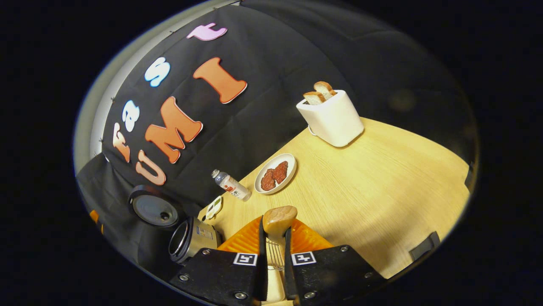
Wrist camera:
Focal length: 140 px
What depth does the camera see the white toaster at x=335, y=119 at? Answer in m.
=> Depth: 0.318 m.
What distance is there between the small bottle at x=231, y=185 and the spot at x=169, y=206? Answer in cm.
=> Estimated: 27.8 cm.
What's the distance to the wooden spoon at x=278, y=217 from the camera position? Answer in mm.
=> That's 107 mm.
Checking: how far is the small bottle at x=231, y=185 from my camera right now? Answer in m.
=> 0.510 m from the camera.
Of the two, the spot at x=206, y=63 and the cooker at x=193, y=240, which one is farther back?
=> The farther one is the spot at x=206, y=63.
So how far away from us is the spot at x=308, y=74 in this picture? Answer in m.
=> It's about 0.571 m away.
